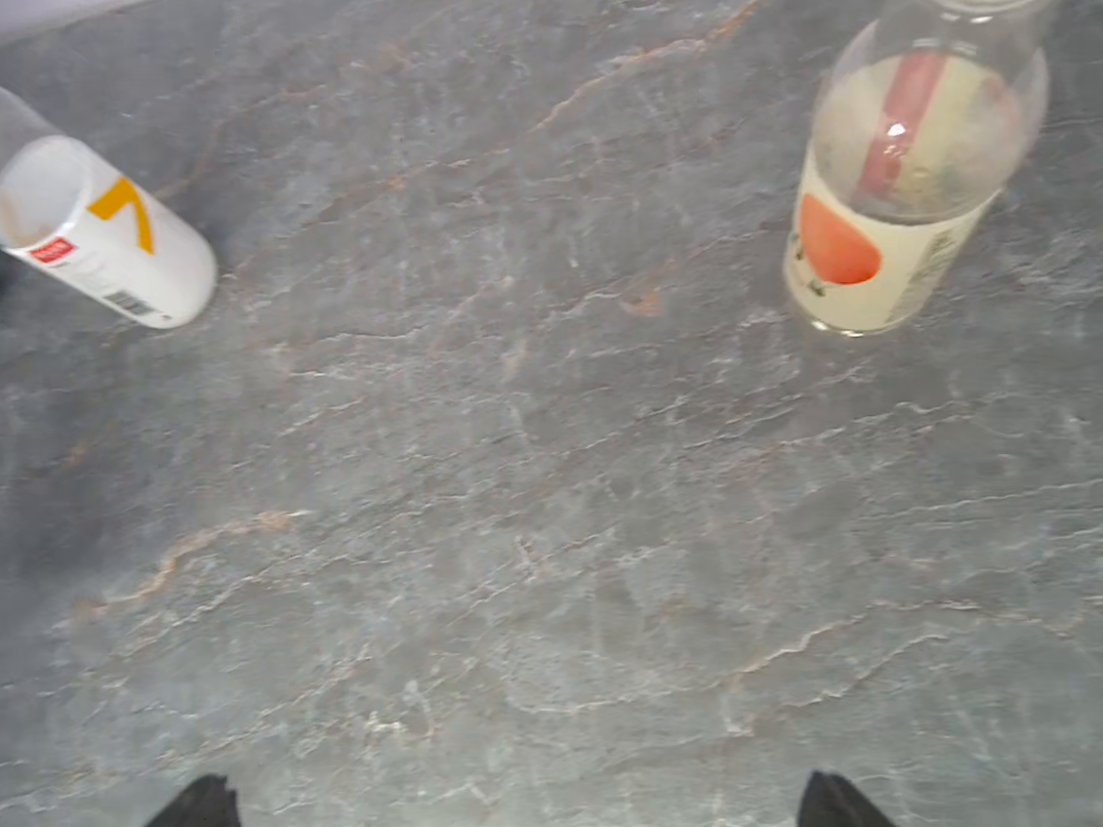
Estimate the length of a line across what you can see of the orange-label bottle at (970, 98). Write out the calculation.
Real size ≈ 6.1 cm
Opposite edges: (847, 46), (1040, 129)
Apparent size = √((1040 - 847)² + (129 - 46)²) = 210 px
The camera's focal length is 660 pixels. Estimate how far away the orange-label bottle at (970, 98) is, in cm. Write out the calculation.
Distance from the camera = focal length · real size / apparent size = 660 · 6.1 / 210 = 19.2 cm
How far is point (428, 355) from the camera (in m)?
0.380
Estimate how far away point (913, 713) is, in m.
0.272
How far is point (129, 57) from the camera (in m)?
0.529
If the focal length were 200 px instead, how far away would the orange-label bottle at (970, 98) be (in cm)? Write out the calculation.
Distance from the camera = focal length · real size / apparent size = 200 · 6.1 / 210 = 5.8 cm
